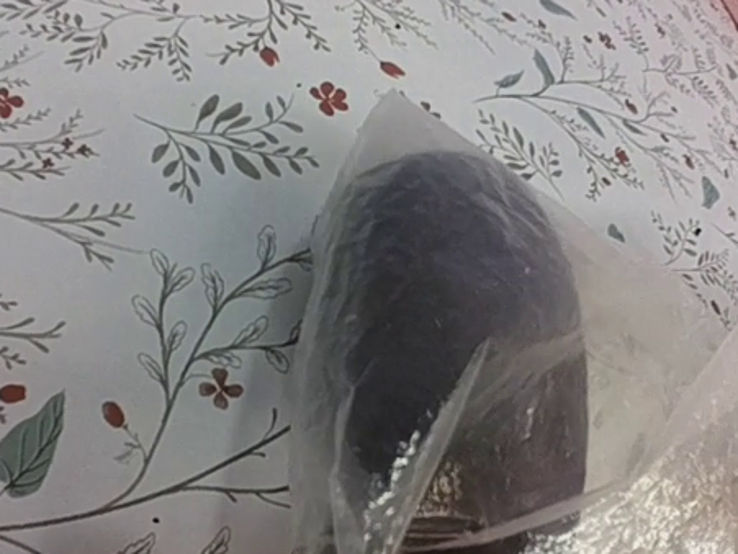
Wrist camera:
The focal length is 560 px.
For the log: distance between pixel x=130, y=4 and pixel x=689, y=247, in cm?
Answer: roughly 31.2 centimetres
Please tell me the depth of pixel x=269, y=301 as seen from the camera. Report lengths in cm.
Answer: roughly 17.6 centimetres
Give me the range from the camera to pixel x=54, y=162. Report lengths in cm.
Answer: roughly 16.3 centimetres
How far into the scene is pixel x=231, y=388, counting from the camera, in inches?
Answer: roughly 6.3 inches
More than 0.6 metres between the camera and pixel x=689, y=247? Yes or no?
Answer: no
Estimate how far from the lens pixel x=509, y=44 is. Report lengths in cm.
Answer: roughly 28.5 centimetres
